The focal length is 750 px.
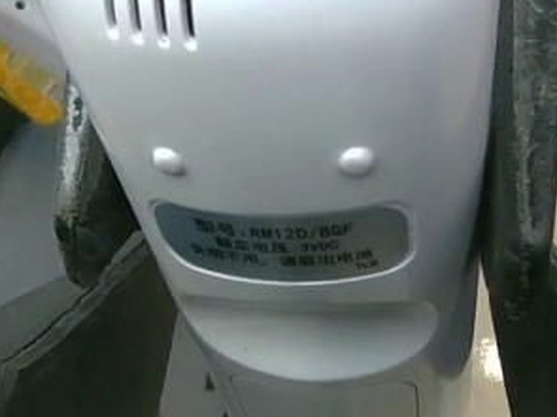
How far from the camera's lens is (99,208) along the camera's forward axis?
0.093 m

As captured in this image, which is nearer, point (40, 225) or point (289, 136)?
point (289, 136)

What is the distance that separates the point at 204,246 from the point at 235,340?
0.021 m

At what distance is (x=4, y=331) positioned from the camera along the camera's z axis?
3.59 inches

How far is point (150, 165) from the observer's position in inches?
3.11

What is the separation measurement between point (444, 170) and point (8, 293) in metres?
0.743

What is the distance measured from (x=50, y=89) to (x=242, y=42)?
2.742 feet

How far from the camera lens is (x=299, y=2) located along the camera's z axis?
2.43 inches

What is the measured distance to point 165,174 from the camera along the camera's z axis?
0.079m

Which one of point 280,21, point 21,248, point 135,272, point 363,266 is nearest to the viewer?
point 280,21

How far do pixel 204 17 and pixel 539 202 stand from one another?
0.143 feet

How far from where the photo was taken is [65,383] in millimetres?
92

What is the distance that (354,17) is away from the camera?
0.204ft

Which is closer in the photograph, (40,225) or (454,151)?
(454,151)

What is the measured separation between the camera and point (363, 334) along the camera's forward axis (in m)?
0.099

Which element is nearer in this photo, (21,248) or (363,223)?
(363,223)

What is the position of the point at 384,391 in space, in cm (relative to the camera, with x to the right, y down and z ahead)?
(1.5, 2.6, 10.8)

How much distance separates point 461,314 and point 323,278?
2.6cm

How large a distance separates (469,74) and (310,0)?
0.76 inches

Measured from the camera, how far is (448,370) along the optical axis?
11.0cm

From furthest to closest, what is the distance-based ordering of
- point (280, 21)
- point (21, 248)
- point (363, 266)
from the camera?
point (21, 248), point (363, 266), point (280, 21)

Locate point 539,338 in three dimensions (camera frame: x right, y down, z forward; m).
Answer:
(0.038, 0.019, 0.108)

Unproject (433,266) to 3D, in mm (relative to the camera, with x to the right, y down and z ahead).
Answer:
(18, 7, 88)
